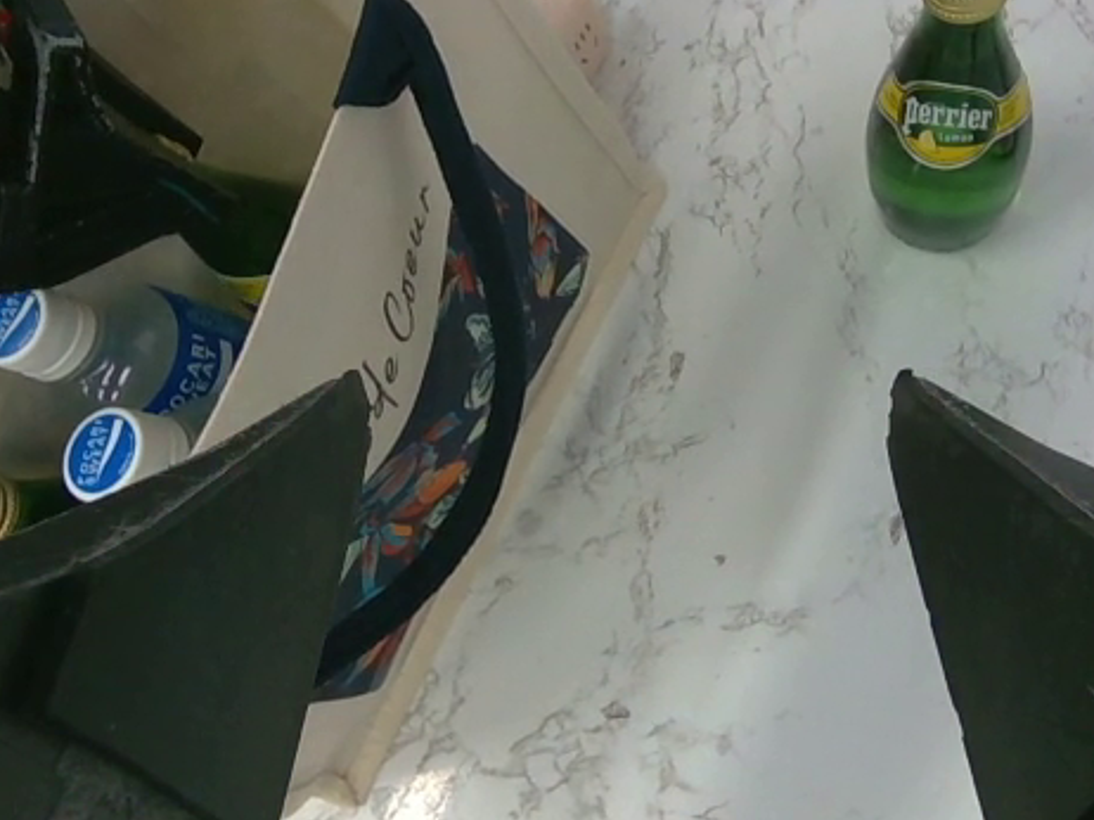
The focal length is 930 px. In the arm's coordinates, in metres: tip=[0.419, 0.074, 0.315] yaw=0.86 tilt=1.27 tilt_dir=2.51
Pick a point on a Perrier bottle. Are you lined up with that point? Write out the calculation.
Perrier bottle: pixel (950, 98)
Where the gripper would land, going straight down: (786, 570)
Error right in the picture ≈ 0.081 m
Error up in the picture ≈ 0.149 m
Picture right, in the arm's axes = (cos(yaw), sin(yaw)) = (cos(0.86), sin(0.86)) = (0.652, 0.758)
Picture up, in the arm's axes = (-sin(yaw), cos(yaw)) = (-0.758, 0.652)
Move = error right * picture right + error up * picture up = 0.081 * (0.652, 0.758) + 0.149 * (-0.758, 0.652) = (-0.060, 0.159) m
Target = tip + move = (0.419, 0.074) + (-0.060, 0.159) = (0.359, 0.233) m
Distance to move = sqrt((-0.060)^2 + 0.159^2) = 0.170 m
Lined up (within 0.02 m)? 0.170 >= 0.02, so no
